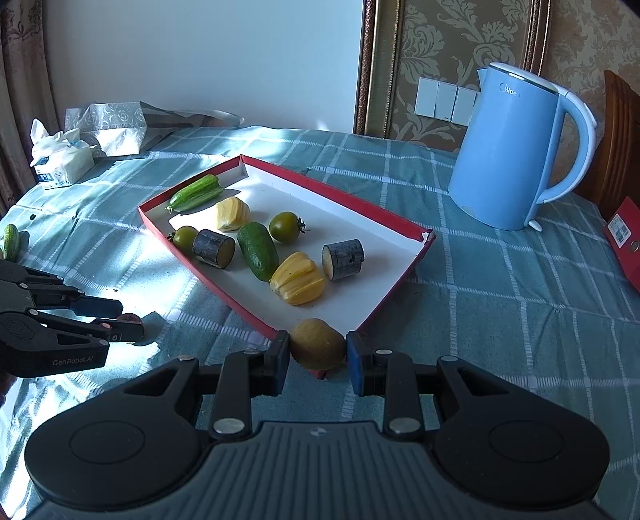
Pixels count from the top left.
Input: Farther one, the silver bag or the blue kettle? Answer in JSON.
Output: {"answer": "silver bag"}
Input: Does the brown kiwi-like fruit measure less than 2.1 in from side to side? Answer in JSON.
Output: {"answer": true}
